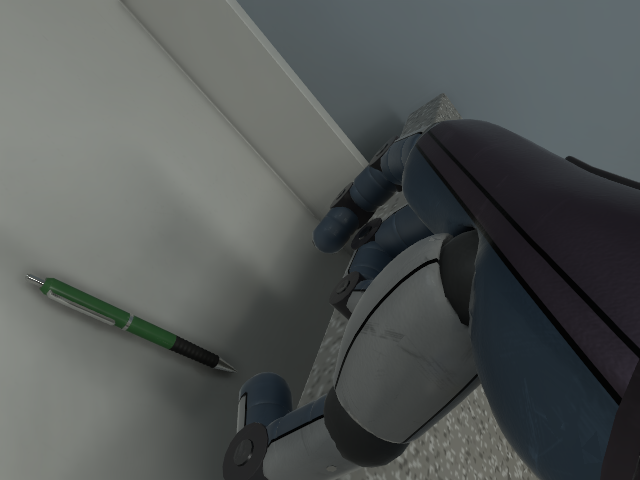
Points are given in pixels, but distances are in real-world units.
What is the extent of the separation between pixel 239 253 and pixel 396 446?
0.301 m

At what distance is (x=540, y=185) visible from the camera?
0.073m

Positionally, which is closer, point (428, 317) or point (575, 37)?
point (428, 317)

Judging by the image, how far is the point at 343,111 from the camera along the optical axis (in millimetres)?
520

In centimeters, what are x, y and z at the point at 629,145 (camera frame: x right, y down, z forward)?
(29.0, -8.9, 45.5)

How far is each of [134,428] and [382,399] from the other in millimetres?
233

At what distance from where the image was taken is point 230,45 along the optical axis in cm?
39.2

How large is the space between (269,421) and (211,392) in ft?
0.717

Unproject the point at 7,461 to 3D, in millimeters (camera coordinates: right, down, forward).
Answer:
(-145, 102, 225)

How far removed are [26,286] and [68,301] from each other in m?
0.023

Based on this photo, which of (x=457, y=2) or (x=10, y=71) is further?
(x=457, y=2)

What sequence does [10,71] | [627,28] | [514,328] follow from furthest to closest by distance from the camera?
[627,28]
[10,71]
[514,328]

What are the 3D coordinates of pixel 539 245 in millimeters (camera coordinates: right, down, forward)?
(29, 1, 64)

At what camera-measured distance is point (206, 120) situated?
416mm

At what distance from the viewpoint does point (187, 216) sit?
35.9 centimetres

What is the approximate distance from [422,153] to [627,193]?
0.152ft

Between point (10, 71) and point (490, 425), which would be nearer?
point (490, 425)

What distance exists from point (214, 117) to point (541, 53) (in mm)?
295

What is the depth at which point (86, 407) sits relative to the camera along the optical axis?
0.258 m

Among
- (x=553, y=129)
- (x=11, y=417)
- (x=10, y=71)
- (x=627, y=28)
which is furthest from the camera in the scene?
(x=553, y=129)

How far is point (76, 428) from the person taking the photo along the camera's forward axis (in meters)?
0.251

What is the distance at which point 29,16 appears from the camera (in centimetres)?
32.8

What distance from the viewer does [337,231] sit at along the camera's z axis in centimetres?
16.1
